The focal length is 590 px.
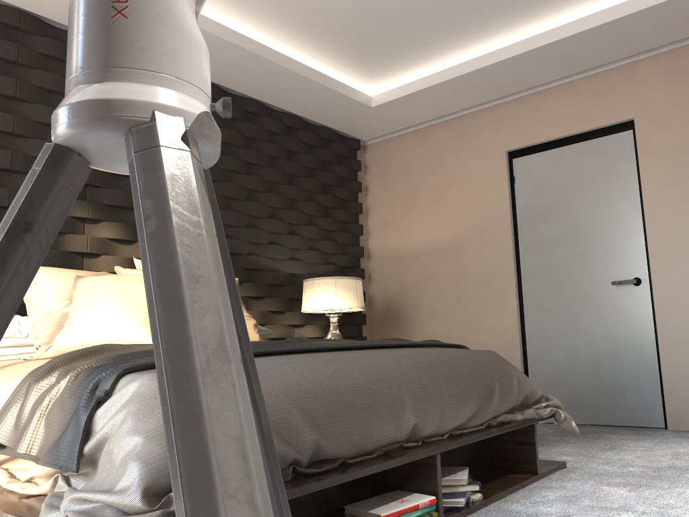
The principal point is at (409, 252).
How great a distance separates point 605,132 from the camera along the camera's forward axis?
4.26 meters

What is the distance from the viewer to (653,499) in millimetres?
2188

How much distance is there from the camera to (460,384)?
2265 millimetres

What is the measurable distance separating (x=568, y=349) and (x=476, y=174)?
1.57 metres

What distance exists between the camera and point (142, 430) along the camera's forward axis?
1312 mm

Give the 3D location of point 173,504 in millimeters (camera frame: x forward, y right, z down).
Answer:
(1225, -490, 521)

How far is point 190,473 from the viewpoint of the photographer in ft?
0.86

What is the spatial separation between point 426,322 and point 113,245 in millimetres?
2498

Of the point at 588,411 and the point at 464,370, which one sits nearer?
the point at 464,370

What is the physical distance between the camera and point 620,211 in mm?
4154

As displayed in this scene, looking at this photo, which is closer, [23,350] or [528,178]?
[23,350]

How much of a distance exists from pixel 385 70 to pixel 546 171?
145 cm

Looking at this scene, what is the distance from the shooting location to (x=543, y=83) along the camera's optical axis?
175 inches

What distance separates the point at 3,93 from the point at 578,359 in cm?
386

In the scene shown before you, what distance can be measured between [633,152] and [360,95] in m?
2.08

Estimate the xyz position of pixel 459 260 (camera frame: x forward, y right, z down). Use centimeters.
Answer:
(486, 41, 7)

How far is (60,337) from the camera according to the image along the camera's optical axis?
7.62 ft

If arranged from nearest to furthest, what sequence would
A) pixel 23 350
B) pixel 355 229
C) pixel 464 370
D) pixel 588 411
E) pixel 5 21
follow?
1. pixel 464 370
2. pixel 23 350
3. pixel 5 21
4. pixel 588 411
5. pixel 355 229

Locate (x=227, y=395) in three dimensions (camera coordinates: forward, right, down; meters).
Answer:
(0.28, -0.09, 0.07)

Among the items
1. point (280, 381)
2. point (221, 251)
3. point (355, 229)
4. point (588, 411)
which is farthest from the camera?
point (355, 229)

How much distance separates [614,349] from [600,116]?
64.9 inches

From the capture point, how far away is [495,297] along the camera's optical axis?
4.62 metres

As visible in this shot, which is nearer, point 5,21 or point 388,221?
point 5,21
